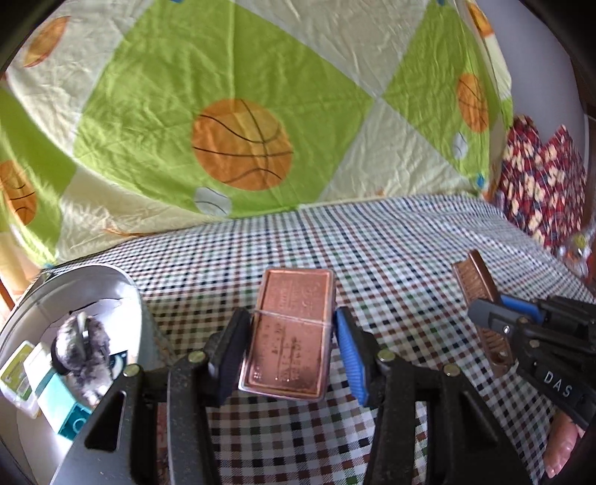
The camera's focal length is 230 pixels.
- Can you tell how far the surface at (293, 92) is from the camera in cm?
- approximately 28.4 centimetres
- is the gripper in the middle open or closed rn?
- It's partly open, with its fingers on either side of a copper-coloured object.
- Please tell me the depth of the flat copper-coloured box at (293, 331) as seen from the camera. Give it in cm.
- approximately 11.0 centimetres
- i need the depth for the surface at (177, 155)
Give it in cm.
- approximately 29.5 centimetres
- From the camera, how far is the round white tin at (111, 283) in cm?
- approximately 19.2 centimetres
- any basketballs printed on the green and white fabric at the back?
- Yes, there are.
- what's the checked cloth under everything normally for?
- It's normally used to cover and protect a surface such as a table or bed.
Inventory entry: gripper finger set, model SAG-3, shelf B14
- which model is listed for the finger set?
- SAG-3
